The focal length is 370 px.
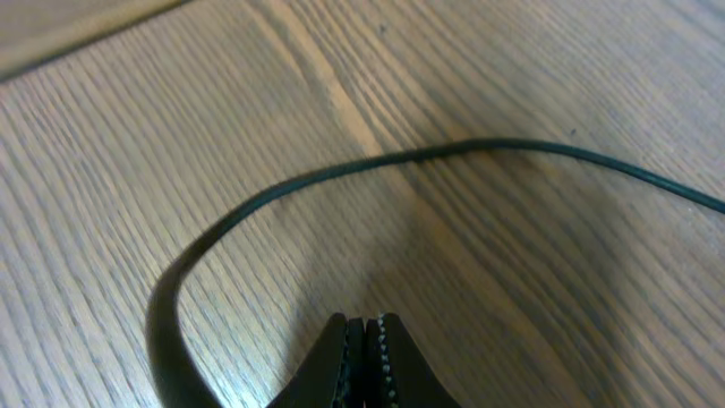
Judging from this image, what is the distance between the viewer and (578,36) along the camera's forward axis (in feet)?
0.642

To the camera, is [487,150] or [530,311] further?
[487,150]

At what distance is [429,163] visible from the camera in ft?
0.529

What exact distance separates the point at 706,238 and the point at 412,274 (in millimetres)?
136

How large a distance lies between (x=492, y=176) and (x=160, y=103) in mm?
148

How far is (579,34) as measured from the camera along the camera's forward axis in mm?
196

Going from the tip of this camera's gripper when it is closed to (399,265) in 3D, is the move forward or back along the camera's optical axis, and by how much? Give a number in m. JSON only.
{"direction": "forward", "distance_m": 0.050}

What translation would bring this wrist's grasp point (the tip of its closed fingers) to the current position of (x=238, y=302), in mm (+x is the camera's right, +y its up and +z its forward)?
(-45, -2, 39)

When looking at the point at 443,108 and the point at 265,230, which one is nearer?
the point at 265,230

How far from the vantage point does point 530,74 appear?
0.603 feet

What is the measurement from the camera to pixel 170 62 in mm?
164

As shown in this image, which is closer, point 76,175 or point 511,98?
point 76,175

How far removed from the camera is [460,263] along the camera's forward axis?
0.148 m

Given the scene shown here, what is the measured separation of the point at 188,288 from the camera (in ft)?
0.441

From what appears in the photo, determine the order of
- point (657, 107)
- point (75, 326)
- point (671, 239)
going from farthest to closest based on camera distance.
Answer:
1. point (657, 107)
2. point (671, 239)
3. point (75, 326)

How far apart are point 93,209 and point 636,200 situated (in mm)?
229

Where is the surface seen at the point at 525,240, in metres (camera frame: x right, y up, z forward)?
(0.067, -0.015, 0.154)

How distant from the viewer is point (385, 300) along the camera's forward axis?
5.51 inches

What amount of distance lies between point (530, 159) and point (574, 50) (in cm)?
7.4

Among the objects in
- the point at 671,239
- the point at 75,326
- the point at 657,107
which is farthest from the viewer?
the point at 657,107

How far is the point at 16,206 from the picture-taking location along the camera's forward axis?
0.137 metres

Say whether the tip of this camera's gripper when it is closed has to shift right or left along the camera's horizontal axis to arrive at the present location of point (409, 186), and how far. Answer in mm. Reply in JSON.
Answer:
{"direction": "right", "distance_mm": 20}

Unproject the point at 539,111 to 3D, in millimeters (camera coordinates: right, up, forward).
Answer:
(84, 45, 177)

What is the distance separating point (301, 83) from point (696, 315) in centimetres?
19.5

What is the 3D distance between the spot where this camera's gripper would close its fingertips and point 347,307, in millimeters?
43

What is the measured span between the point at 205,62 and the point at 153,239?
83 mm

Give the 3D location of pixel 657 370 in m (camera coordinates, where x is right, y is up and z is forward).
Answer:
(0.114, -0.065, 0.142)
